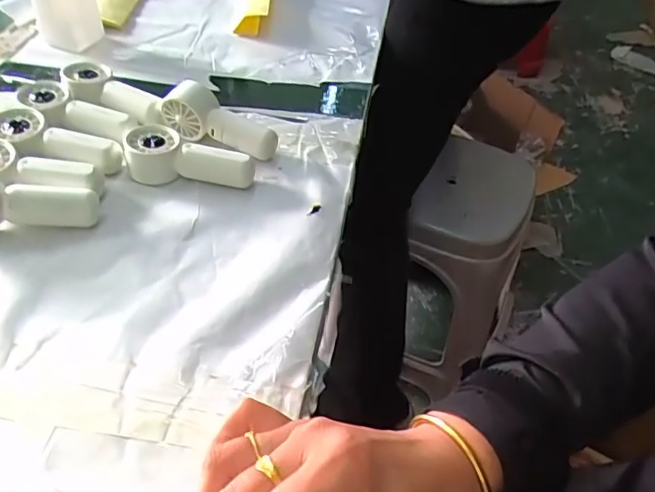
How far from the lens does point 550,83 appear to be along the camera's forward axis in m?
2.158

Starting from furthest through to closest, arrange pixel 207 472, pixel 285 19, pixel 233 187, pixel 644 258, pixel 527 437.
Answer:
pixel 285 19 > pixel 233 187 > pixel 644 258 > pixel 527 437 > pixel 207 472

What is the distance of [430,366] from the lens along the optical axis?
1052 millimetres

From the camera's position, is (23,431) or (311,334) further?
(311,334)

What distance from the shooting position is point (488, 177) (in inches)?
41.02

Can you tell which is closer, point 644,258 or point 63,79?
point 644,258

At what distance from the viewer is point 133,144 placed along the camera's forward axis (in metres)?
0.470

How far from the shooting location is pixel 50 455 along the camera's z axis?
310mm

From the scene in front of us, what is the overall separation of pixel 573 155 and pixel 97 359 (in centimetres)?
174.6

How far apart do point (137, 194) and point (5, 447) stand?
8.92 inches

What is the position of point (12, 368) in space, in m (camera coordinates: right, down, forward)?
(-0.200, 0.078, 0.349)

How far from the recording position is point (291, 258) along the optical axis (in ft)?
1.415

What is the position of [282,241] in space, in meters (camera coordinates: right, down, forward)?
(-0.036, -0.004, 0.442)

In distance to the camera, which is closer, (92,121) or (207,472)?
(207,472)

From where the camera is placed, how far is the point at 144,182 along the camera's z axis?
48.1 centimetres

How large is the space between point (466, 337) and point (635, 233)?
1000 millimetres

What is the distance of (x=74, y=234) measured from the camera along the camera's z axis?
428 mm

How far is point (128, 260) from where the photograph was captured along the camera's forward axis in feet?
1.363

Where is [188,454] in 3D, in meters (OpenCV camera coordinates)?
(-0.080, 0.120, 0.317)

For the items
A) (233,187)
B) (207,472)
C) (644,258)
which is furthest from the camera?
(233,187)

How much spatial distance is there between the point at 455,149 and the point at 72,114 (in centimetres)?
70.1

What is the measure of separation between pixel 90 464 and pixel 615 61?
96.71 inches

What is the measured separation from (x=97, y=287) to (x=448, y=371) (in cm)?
79.9
